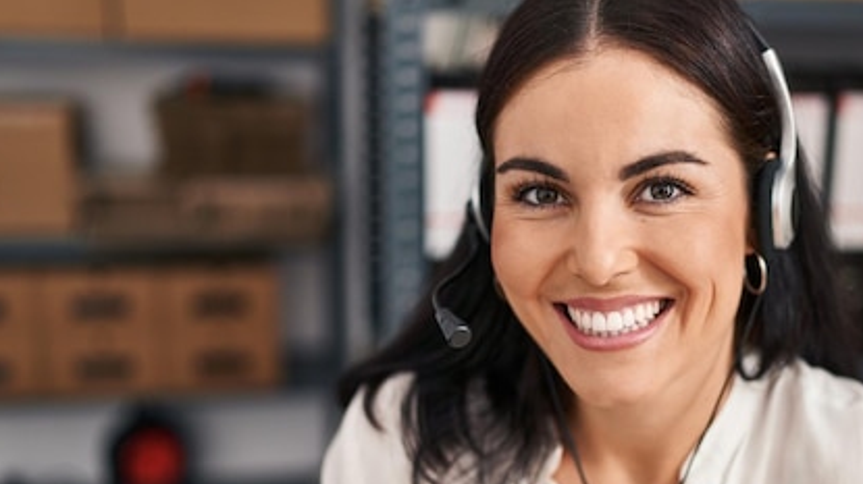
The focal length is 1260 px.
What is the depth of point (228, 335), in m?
2.803
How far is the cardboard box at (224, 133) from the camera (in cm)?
273.2
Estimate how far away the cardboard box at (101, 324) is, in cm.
274.4
